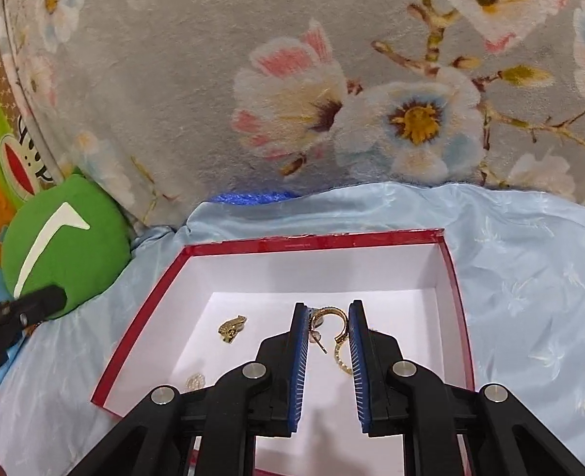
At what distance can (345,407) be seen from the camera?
0.251m

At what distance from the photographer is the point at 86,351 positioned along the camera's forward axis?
39.7cm

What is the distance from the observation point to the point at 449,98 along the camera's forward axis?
307 mm

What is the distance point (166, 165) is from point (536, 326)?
595 millimetres

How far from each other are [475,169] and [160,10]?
0.506 metres

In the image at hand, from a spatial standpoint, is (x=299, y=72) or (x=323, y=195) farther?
(x=323, y=195)

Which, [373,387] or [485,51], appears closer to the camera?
[373,387]

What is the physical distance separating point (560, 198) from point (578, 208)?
3.9cm

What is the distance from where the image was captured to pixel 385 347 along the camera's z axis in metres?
0.085

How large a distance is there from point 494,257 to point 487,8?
299mm

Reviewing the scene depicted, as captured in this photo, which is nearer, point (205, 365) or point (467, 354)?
point (467, 354)

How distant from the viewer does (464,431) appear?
57 millimetres

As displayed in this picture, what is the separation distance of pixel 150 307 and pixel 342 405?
237 mm

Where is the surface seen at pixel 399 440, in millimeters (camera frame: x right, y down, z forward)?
(88, 179, 208)

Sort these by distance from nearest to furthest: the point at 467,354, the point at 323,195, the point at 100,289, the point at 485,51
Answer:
1. the point at 467,354
2. the point at 485,51
3. the point at 323,195
4. the point at 100,289

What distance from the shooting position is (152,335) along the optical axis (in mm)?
315

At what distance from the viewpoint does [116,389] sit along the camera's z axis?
24.8cm

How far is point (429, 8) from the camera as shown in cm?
23.1

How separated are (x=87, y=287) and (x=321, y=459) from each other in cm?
54.8

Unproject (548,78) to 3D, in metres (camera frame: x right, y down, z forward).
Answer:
(0.308, -0.203, 0.229)

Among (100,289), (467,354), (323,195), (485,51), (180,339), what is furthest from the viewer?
(100,289)

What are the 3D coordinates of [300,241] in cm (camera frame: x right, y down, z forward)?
(0.9, 0.4, 33.8)

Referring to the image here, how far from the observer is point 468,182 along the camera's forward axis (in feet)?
1.300
